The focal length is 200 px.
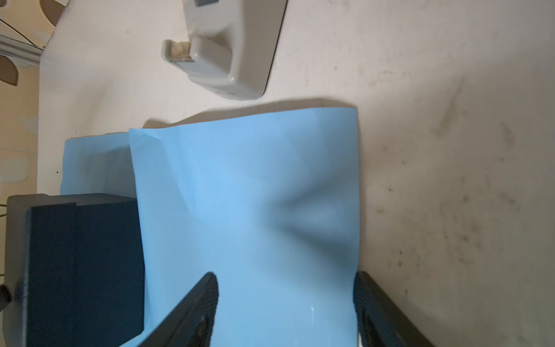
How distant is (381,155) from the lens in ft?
0.298

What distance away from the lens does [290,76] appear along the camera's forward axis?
11.7cm

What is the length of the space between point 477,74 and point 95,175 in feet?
1.258

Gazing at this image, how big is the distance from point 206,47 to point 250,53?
0.077 feet

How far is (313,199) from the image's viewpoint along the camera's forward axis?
106 millimetres

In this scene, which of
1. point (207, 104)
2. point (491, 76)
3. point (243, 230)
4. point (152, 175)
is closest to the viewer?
point (491, 76)

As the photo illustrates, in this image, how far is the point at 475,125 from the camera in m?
0.073

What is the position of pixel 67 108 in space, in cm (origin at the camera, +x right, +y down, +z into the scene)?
(-38.0, -11.2, 38.4)

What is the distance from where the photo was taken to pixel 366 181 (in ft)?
0.311

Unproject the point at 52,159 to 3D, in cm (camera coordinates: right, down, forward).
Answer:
(-46.1, -2.7, 43.9)

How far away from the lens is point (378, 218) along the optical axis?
92 mm

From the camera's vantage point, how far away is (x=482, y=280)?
0.238 feet

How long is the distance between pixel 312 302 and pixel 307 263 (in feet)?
0.062

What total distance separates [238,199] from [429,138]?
0.338 ft

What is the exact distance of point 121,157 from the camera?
9.27 inches

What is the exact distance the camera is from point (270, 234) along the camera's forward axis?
0.396 ft

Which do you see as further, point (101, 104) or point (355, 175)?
point (101, 104)

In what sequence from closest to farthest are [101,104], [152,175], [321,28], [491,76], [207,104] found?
[491,76] < [321,28] < [207,104] < [152,175] < [101,104]

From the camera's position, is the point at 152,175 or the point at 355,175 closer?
the point at 355,175

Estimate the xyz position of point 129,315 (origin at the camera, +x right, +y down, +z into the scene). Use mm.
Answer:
(-138, 124, 200)

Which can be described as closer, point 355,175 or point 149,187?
point 355,175

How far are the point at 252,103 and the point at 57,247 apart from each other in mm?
181

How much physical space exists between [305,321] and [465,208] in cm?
9.2
